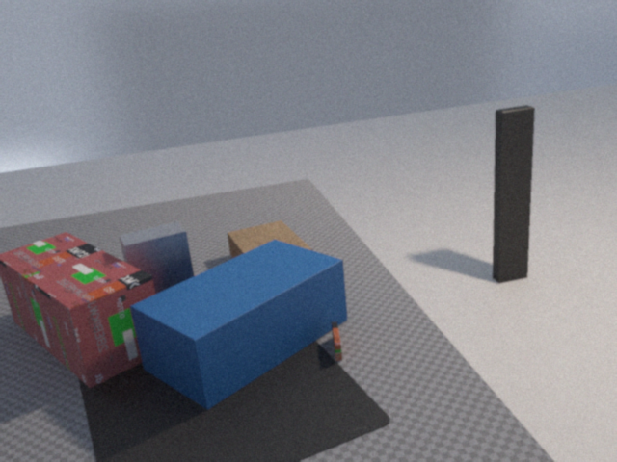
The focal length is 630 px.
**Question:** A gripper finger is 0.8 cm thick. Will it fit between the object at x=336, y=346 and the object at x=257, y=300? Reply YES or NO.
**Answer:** YES

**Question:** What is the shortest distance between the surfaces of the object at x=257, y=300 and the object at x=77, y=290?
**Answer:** 1.5 cm

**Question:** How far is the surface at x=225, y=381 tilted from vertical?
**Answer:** 0°

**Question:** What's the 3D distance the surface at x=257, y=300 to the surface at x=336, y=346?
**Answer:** 11.2 cm

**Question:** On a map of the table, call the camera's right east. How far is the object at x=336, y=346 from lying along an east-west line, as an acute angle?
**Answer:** 88°

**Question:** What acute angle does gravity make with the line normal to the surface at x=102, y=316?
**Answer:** 90°

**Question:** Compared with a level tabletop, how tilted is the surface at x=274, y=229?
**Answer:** 0°

